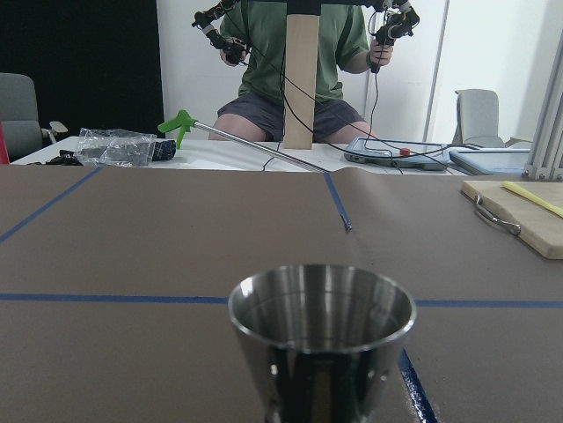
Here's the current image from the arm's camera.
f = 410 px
### Can you tell how far the spot at pixel [250, 154] is from the camera? Round it. Say it as you would aloud.
one hundred twenty-four centimetres

### Could you figure out which of the spot at pixel [416, 290] and the spot at pixel [462, 357] is farther away?
the spot at pixel [416, 290]

### Does the spot at pixel [24, 263] or the spot at pixel [103, 363] sit farther from the camera?
the spot at pixel [24, 263]

### Depth reading at the spot at pixel [493, 164]? Round it. Say it as you would aloud.
one hundred twelve centimetres

### So how far is the spot at pixel [416, 290] from the spot at pixel [493, 164]? Round it. Say it as you would aloud.
eighty-eight centimetres

### Let me know the depth of the spot at pixel [76, 285]. Round it. Say it as you would aloud.
thirty-eight centimetres

